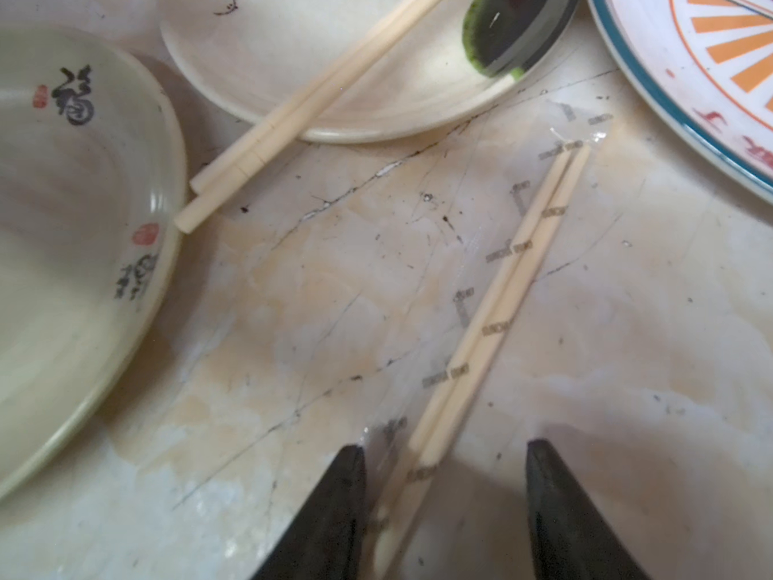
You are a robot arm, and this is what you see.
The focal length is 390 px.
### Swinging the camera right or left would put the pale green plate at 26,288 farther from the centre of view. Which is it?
Right

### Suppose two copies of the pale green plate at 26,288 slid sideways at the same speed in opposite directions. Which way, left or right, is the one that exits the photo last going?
Right

